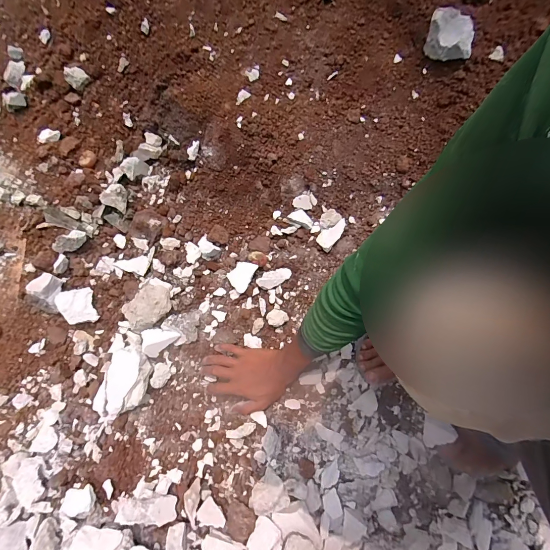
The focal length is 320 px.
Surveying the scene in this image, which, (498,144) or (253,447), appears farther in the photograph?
(253,447)

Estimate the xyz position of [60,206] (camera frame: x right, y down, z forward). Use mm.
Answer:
(-518, -165, 773)

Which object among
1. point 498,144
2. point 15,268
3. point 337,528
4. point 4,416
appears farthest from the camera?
point 15,268

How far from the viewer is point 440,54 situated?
0.669 m

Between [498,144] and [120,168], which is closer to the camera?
[498,144]

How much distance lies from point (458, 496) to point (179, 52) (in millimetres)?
1093

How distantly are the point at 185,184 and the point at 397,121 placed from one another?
1.652 feet

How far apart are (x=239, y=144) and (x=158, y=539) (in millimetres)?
775

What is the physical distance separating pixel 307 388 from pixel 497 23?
0.934 meters

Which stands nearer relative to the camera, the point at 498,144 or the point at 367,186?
the point at 498,144

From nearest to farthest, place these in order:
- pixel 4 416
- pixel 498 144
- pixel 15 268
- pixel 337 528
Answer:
pixel 498 144 → pixel 337 528 → pixel 4 416 → pixel 15 268

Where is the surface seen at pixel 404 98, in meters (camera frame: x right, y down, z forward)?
(0.291, -0.394, 0.719)

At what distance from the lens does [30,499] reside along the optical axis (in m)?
0.599

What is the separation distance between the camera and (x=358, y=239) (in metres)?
0.697

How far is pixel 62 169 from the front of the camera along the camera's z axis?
32.13 inches

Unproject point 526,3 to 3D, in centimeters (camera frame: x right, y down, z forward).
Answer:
(72.2, -77.9, 92.5)

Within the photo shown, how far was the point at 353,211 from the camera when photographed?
0.720 metres

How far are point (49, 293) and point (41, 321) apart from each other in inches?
3.10

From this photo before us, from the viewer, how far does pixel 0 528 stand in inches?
22.43

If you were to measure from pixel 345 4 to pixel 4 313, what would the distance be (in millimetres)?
1095

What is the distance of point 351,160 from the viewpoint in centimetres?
70.6

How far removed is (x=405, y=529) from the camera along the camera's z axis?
56.9 centimetres

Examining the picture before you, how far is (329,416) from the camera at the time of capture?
2.021 feet
